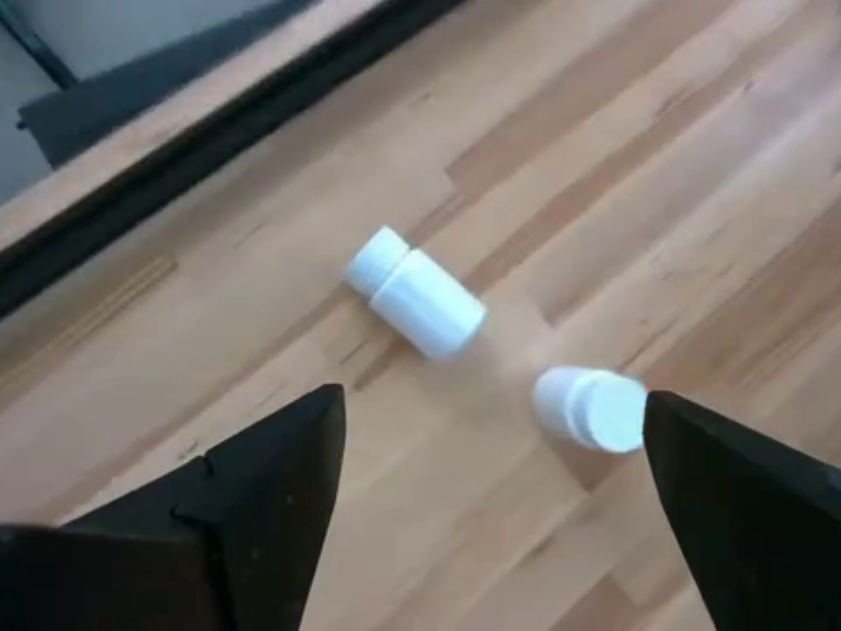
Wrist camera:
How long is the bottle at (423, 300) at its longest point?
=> 0.070 metres
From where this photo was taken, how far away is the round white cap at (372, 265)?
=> 0.281 metres
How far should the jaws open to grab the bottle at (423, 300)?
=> 0.038 metres
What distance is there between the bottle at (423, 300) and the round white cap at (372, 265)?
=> 0.030 metres
